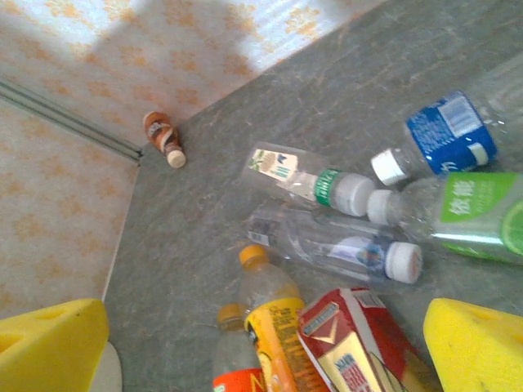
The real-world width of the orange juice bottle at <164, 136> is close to 55mm.
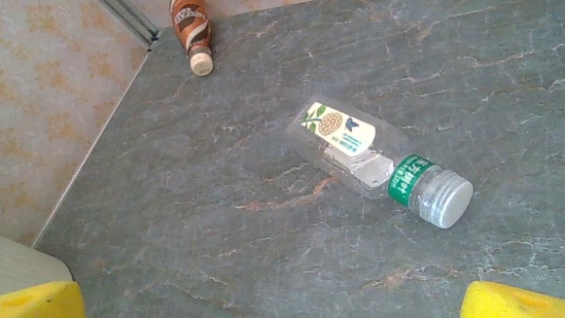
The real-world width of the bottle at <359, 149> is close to 61mm.
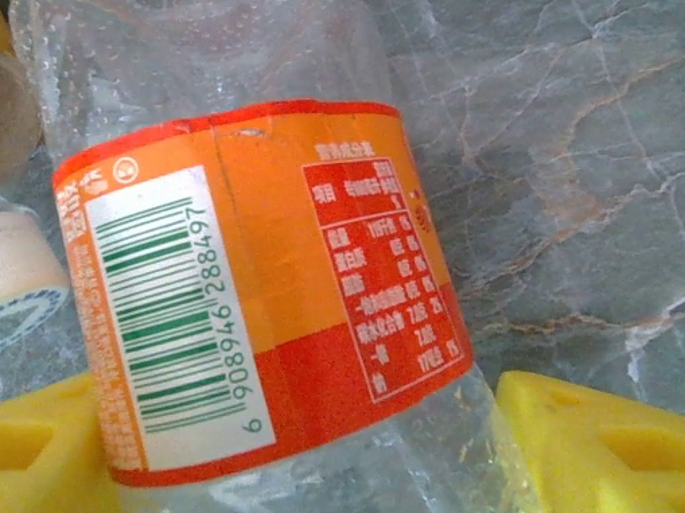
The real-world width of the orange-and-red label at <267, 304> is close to 48mm.
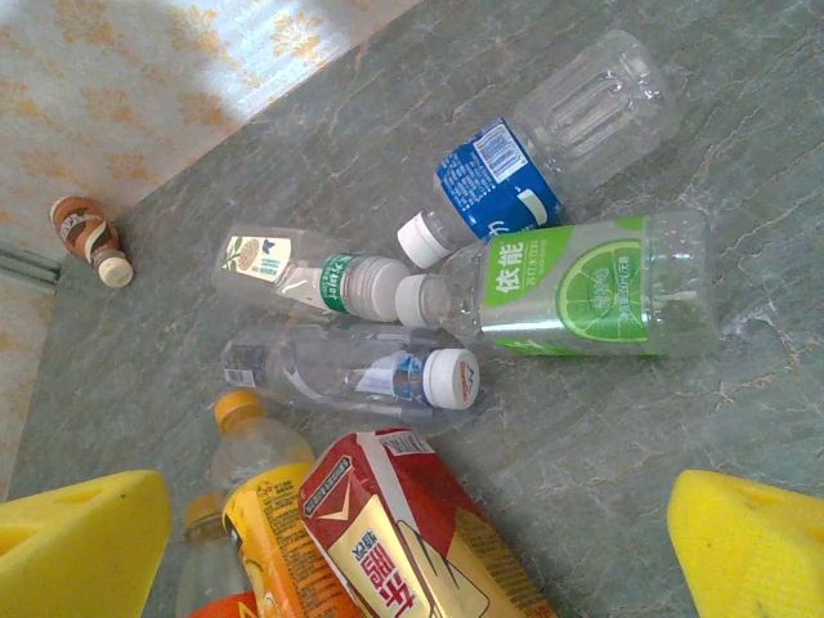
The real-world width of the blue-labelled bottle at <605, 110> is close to 57mm.
